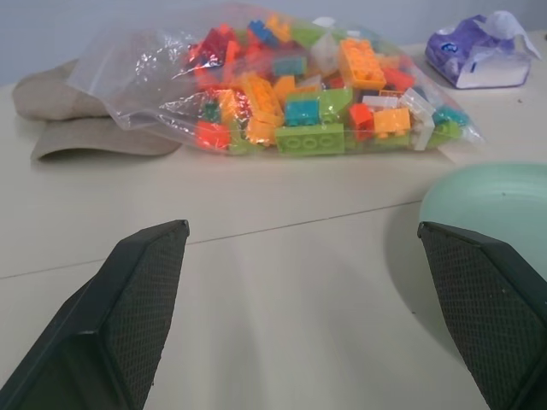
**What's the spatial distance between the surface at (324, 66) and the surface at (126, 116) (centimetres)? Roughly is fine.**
20 cm

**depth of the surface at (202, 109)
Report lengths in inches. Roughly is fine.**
13 in

